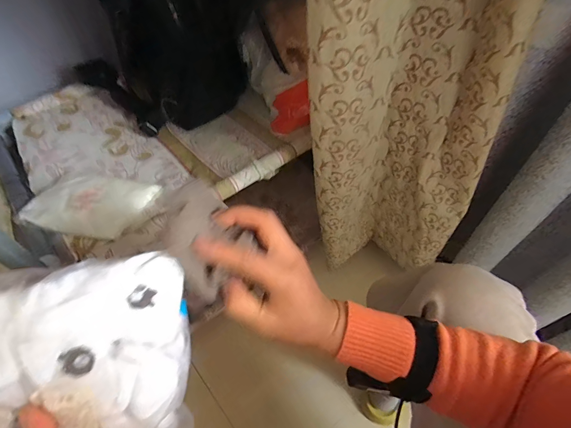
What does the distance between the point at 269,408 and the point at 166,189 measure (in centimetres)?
51.8

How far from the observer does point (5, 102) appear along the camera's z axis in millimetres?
613

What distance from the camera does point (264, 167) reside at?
524mm

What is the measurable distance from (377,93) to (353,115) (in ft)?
0.129

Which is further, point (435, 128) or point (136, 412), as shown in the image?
point (435, 128)

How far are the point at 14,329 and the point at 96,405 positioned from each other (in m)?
0.076

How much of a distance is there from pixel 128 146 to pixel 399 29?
0.479m

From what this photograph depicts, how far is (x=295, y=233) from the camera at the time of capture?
0.897 metres

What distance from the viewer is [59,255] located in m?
0.443

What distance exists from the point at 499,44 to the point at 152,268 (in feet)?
1.419

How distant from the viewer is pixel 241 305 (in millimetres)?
287

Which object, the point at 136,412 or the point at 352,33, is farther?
the point at 352,33

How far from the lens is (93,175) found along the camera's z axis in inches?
21.70

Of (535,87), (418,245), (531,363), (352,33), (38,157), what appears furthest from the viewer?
(418,245)

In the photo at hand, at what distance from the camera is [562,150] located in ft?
1.408

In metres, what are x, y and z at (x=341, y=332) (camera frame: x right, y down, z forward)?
(0.051, 0.107, 0.305)

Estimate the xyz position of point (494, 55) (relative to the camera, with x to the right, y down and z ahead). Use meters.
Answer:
(0.240, -0.182, 0.389)

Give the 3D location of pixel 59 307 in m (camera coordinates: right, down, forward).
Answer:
(-0.156, 0.065, 0.235)

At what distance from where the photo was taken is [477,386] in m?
0.290

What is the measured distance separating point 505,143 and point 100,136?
2.411 ft

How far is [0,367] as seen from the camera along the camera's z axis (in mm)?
224

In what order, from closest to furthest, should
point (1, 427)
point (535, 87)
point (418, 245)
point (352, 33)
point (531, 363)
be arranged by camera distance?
point (1, 427), point (531, 363), point (352, 33), point (535, 87), point (418, 245)

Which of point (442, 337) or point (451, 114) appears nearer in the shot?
point (442, 337)
